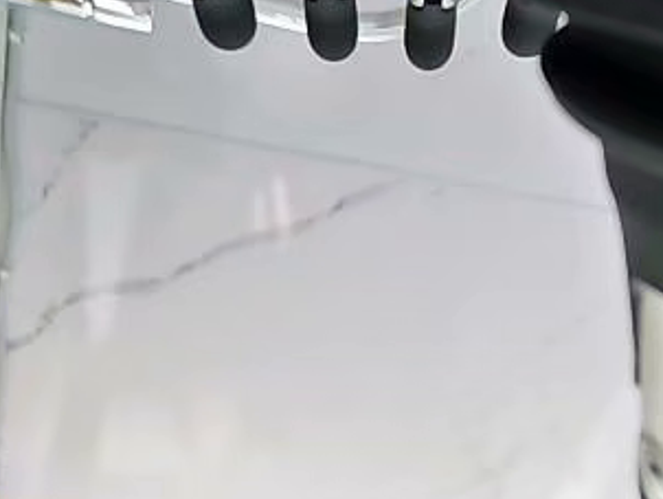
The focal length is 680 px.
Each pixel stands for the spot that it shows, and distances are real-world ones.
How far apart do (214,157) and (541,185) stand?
28.9cm

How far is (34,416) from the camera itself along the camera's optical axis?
69.7 cm

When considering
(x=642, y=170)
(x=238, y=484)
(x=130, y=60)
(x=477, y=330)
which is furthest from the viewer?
(x=238, y=484)

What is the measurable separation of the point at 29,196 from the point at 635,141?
57.1 cm

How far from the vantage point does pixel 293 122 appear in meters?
0.55

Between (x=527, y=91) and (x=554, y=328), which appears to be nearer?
(x=527, y=91)

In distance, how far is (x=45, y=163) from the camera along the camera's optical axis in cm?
55.6

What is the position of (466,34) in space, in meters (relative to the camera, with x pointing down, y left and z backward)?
(-0.173, -0.107, -0.522)

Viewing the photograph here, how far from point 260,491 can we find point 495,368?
0.29 m

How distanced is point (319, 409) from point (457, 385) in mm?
148

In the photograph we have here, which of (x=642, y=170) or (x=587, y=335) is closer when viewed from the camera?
(x=642, y=170)

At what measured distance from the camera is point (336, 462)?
779mm

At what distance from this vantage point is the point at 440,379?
0.72m

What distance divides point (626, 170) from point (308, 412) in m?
0.69

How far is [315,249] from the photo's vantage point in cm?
62.3

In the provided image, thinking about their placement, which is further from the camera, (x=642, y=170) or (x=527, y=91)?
(x=527, y=91)

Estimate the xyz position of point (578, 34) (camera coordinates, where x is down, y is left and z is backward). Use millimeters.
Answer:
(-23, -27, -69)

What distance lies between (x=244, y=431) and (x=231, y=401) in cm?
4.6

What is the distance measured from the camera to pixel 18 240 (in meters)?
0.59

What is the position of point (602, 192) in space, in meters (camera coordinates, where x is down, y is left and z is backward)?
(-0.053, -0.256, -0.609)

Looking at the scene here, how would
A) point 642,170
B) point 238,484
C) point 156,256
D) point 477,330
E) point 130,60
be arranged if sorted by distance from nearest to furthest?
point 642,170
point 130,60
point 156,256
point 477,330
point 238,484

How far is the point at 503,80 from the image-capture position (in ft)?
1.79

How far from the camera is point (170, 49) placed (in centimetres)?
51.4
